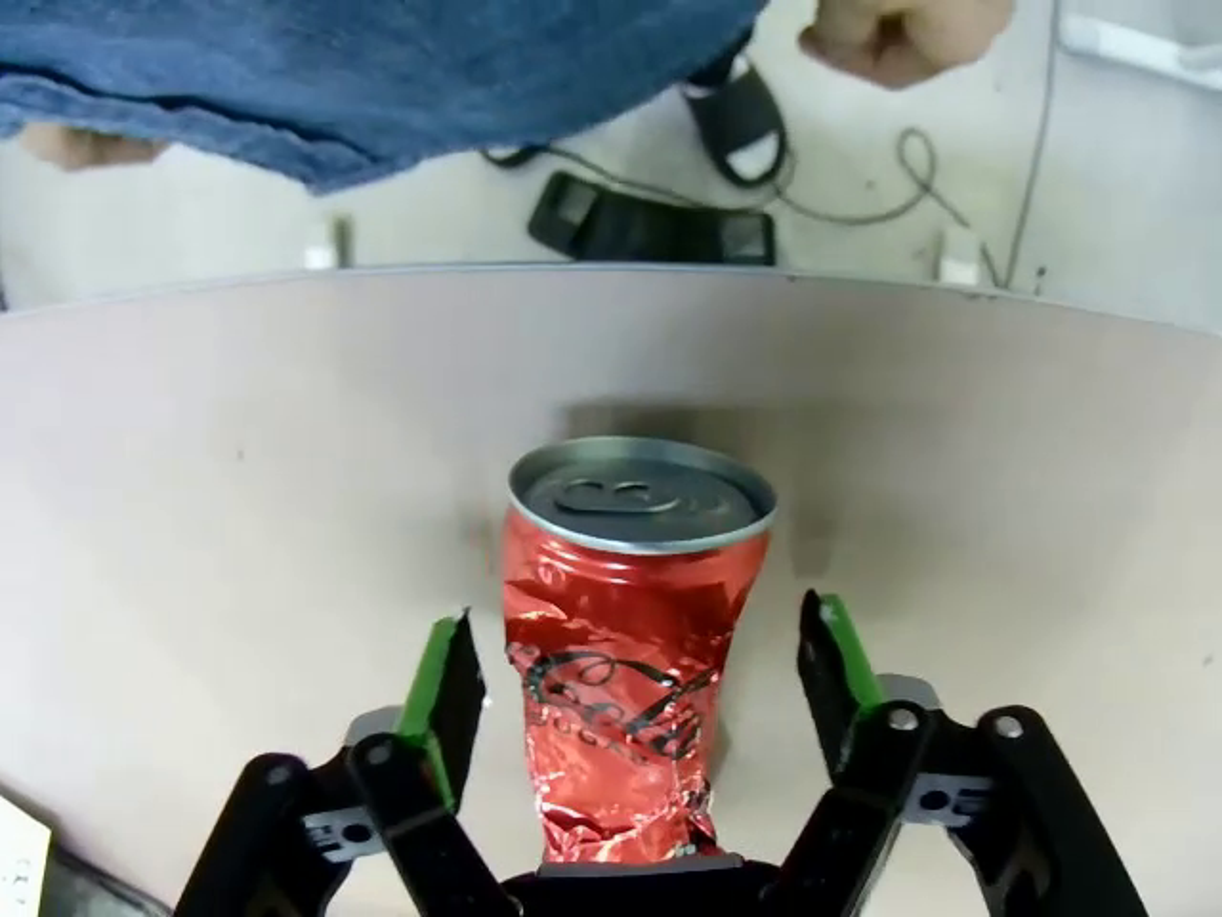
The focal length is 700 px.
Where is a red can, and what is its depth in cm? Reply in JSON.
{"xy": [634, 535], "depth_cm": 11.5}
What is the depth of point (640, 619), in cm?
11.7
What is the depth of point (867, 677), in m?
0.115
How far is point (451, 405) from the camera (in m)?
0.165
